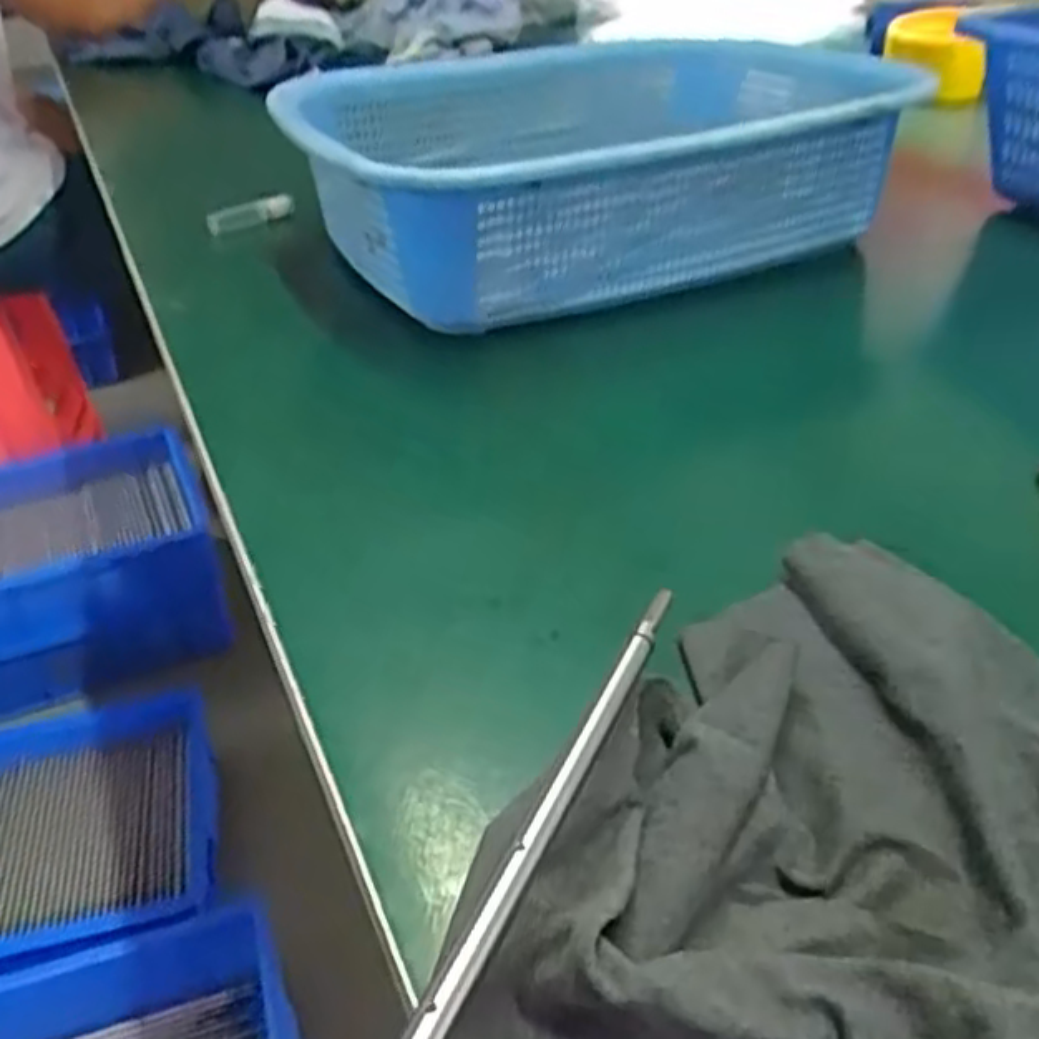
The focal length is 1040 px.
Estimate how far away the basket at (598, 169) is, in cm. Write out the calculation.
Opposite edges: (299, 148), (934, 81)
True size ≈ 37.7 cm
Size in pixels = √((934 - 299)² + (148 - 81)²) = 639 px
Depth = focal length × true size / size in pixels = 1040 × 37.7 / 639 = 61.4 cm
